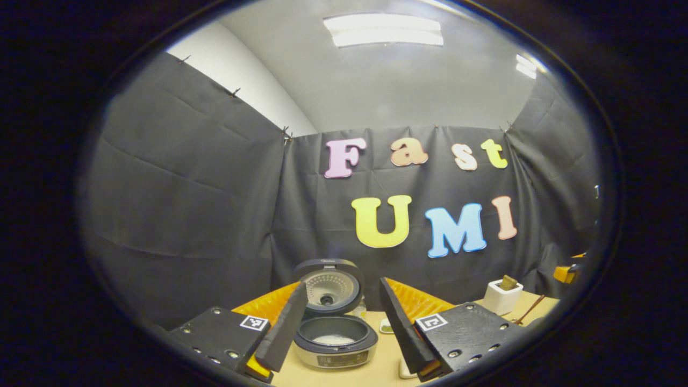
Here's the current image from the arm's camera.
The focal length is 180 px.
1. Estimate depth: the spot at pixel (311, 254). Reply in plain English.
In camera coordinates, the spot at pixel (311, 254) has a depth of 0.98 m.
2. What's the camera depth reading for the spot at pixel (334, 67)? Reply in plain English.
From the lens, the spot at pixel (334, 67) is about 1.88 m away.
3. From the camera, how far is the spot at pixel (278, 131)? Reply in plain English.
The spot at pixel (278, 131) appears at a camera distance of 1.38 m.
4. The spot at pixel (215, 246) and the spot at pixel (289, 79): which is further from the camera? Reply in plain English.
Of the spot at pixel (215, 246) and the spot at pixel (289, 79), the camera is farther from the spot at pixel (289, 79).
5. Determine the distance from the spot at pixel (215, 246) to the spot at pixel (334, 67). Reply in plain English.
The spot at pixel (215, 246) and the spot at pixel (334, 67) are 2.79 m apart.
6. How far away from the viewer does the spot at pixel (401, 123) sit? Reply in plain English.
Relative to the camera, the spot at pixel (401, 123) sits at a depth of 2.77 m.
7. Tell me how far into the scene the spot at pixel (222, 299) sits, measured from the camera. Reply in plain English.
As far as I can tell, the spot at pixel (222, 299) is 0.57 m from the camera.
